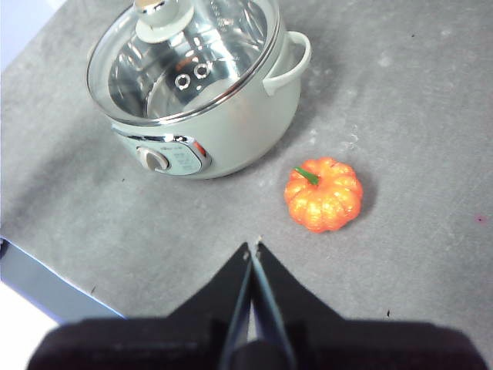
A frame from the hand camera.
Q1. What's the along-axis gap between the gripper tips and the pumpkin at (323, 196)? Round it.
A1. Roughly 22 cm.

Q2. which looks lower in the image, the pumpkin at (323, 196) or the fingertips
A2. The fingertips.

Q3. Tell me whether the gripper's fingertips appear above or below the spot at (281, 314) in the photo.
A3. Above.

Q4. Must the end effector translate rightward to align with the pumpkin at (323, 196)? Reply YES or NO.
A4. YES.

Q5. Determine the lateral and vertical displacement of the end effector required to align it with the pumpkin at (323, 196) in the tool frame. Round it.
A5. 8 cm right and 7 cm down.

